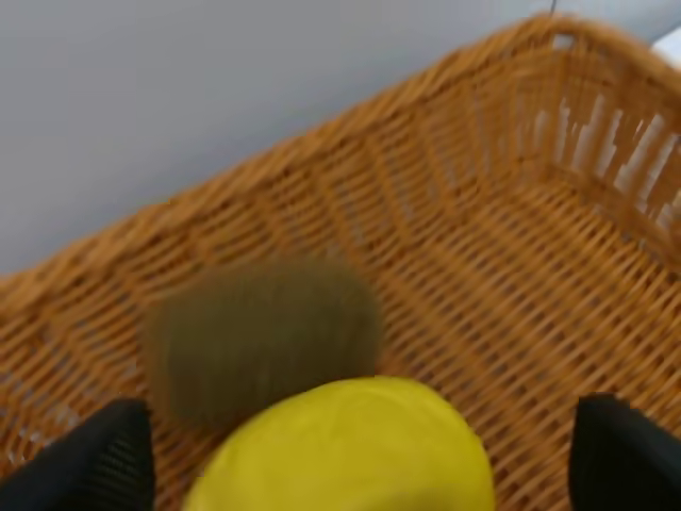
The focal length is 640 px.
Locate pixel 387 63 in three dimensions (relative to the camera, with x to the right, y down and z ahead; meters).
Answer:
(0.026, -0.120, 0.397)

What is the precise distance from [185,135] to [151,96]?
0.096 ft

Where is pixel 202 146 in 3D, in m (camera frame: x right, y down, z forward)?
(-0.081, -0.064, 0.365)

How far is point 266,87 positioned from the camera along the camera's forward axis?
365mm

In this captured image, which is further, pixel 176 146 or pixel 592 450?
pixel 176 146

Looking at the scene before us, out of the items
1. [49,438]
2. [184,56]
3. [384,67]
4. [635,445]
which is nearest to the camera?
[635,445]

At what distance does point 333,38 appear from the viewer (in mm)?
370

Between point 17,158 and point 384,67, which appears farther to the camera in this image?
point 384,67

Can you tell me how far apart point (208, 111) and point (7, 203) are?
0.366ft

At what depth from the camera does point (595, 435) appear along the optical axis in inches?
4.37

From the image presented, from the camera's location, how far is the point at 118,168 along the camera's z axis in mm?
347

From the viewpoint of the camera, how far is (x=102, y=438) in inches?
4.02

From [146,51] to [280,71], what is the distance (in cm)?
7.5

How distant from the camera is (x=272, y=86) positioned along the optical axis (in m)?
0.366

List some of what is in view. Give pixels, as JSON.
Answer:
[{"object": "brown kiwi", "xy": [261, 335]}, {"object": "yellow lemon", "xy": [351, 452]}]

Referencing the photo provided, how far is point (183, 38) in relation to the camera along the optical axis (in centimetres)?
32.7

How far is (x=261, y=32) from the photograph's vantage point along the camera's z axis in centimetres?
34.5

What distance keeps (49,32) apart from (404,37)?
0.654 ft
